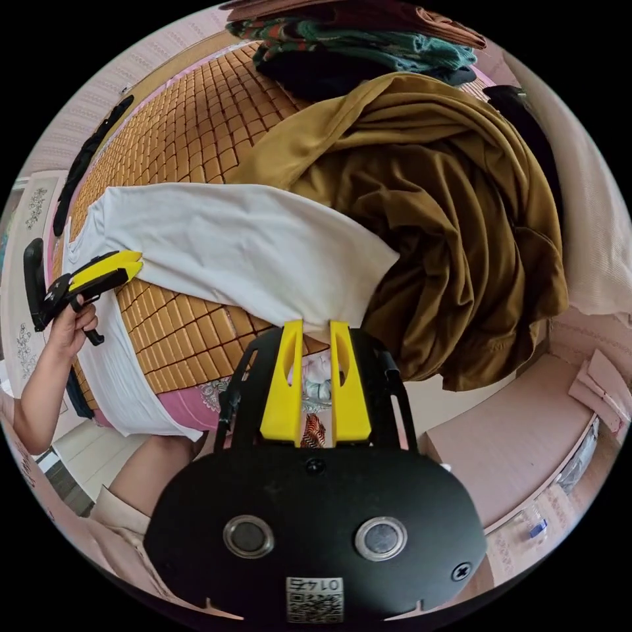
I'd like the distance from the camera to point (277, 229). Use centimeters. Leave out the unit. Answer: 15.3
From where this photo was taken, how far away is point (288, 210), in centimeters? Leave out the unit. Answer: 14.6
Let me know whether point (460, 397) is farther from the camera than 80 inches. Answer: no
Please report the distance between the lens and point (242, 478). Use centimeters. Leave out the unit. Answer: 3.9
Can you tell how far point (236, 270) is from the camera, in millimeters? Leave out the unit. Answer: 174
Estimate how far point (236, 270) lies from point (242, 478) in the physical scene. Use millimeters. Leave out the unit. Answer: 178
